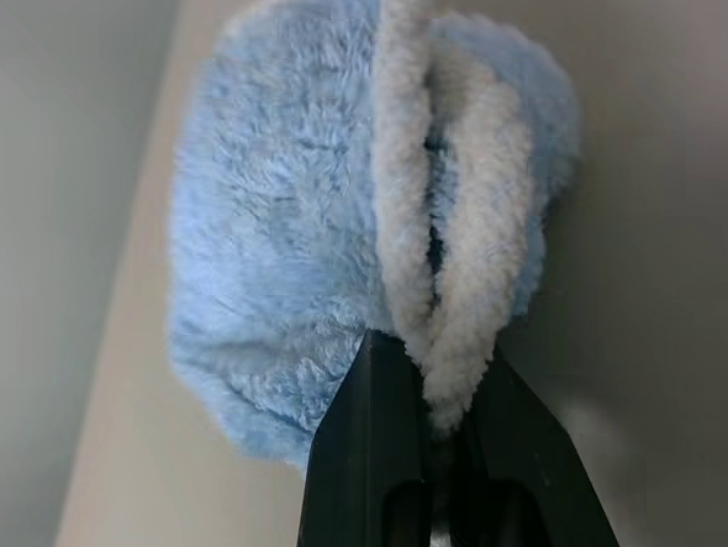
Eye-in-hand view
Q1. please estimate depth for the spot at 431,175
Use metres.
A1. 0.068 metres

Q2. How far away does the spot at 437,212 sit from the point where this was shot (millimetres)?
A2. 67 millimetres

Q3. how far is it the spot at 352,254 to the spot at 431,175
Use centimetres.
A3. 2.3 centimetres

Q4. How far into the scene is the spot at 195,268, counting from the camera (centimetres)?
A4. 11.3 centimetres

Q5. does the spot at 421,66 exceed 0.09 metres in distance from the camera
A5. no

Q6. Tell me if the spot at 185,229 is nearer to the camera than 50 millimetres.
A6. no

